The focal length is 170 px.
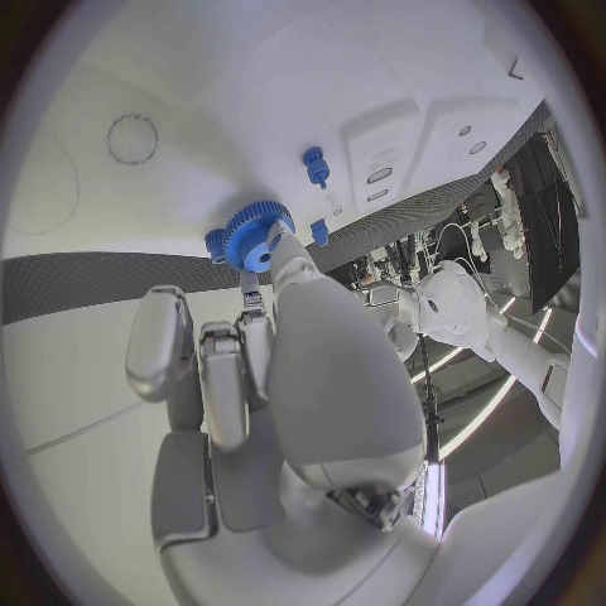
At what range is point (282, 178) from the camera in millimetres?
109

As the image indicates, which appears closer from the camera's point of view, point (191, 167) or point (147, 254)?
point (191, 167)

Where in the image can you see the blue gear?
[258,235]

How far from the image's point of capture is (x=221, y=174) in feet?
0.277

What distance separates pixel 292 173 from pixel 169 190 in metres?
0.080

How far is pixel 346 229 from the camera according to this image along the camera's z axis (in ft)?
0.886

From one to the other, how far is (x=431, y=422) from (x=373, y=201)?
2.413 ft

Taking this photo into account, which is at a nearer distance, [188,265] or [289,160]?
[289,160]

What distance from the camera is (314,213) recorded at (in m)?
0.180

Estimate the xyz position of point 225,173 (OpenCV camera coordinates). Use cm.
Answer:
(-4.2, -6.1, 8.5)

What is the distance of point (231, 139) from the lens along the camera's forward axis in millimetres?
65

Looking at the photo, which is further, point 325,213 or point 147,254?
point 325,213

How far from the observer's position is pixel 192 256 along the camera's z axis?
0.161 m

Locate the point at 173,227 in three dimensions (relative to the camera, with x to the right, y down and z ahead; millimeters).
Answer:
(-94, -46, 105)

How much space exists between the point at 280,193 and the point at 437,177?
0.195 m

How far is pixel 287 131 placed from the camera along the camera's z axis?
7.3 cm

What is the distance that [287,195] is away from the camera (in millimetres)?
130

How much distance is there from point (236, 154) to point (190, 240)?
0.086 meters
